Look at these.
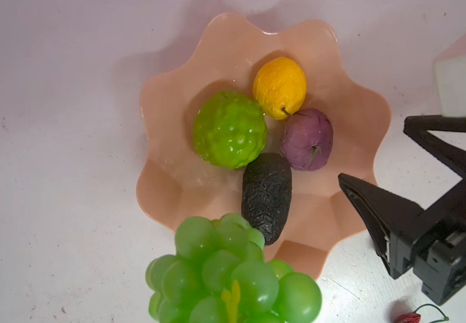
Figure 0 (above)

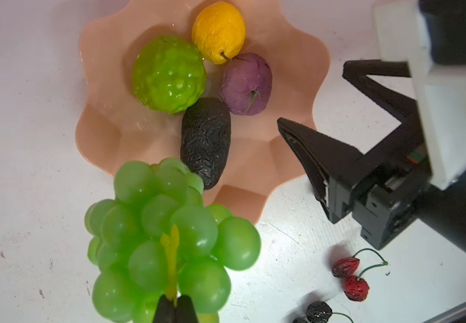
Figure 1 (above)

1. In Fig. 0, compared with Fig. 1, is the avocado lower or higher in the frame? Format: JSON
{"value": "lower"}
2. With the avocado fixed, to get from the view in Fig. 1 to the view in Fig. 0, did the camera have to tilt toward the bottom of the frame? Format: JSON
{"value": "no"}
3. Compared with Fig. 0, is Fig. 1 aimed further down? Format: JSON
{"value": "yes"}
